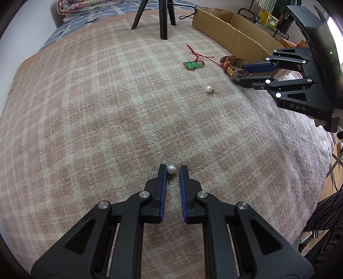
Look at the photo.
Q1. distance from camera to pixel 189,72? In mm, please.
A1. About 175 mm.

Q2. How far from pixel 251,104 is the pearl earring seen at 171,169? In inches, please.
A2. My estimate is 5.8 in.

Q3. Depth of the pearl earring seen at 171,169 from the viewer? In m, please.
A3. About 0.118 m from the camera.

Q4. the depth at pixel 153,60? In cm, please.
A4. 18.0 cm or so.

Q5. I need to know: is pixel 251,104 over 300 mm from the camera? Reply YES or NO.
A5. NO

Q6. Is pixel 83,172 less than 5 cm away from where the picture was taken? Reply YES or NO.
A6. NO

